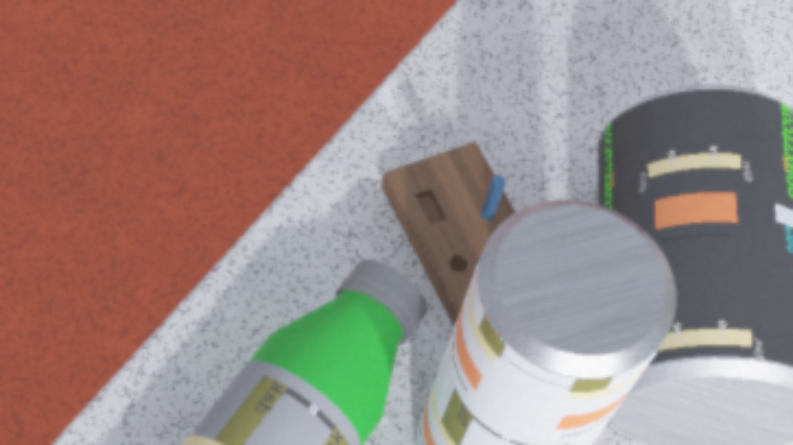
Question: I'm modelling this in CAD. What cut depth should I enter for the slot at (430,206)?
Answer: 0.4 cm

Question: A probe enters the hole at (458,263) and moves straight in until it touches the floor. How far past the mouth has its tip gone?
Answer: 0.6 cm

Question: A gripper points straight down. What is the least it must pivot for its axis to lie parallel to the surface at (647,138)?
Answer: 43 degrees

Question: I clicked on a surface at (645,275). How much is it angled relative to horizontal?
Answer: 0 degrees

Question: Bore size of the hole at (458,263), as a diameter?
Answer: 0.7 cm

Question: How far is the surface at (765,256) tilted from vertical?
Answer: 80 degrees

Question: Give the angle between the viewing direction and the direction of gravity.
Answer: 30 degrees

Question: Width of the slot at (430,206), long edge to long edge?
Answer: 0.7 cm

